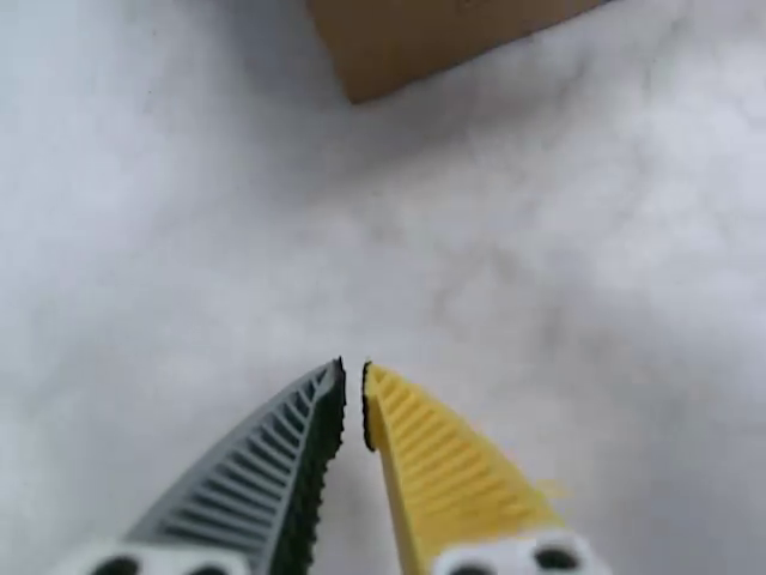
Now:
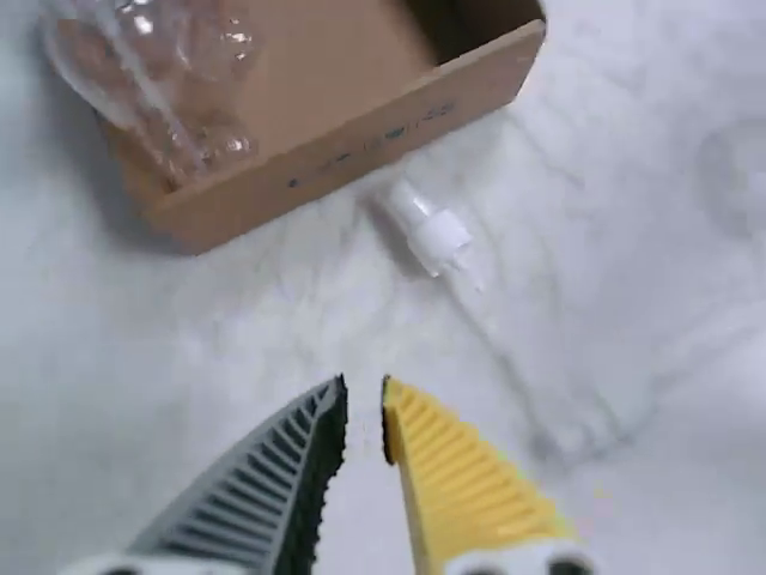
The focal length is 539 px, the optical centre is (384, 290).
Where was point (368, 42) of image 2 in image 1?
out of view
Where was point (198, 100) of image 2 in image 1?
out of view
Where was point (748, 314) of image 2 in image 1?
out of view
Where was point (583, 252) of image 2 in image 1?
out of view
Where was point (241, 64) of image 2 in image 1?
out of view
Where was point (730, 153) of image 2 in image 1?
out of view
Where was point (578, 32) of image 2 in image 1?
out of view
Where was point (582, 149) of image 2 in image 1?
out of view
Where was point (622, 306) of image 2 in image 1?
out of view
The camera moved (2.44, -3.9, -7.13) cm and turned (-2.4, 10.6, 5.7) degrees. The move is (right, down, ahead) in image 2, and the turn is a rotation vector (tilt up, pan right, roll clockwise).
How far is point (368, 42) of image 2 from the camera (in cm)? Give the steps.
In image 1: out of view, so can't triangulate
Estimated depth ≈ 25.8 cm
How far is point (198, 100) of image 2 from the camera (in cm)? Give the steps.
In image 1: out of view, so can't triangulate
Estimated depth ≈ 25.2 cm
